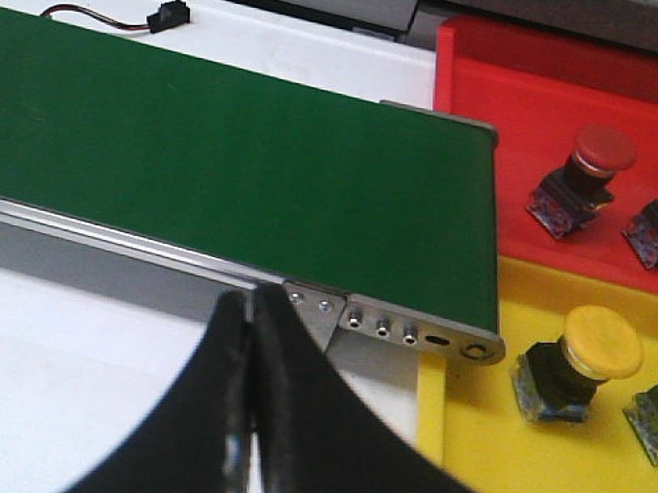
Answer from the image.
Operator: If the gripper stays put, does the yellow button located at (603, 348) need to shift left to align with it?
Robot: yes
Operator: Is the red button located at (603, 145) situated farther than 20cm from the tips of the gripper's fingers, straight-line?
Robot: yes
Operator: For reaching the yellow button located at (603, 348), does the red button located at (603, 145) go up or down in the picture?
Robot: down
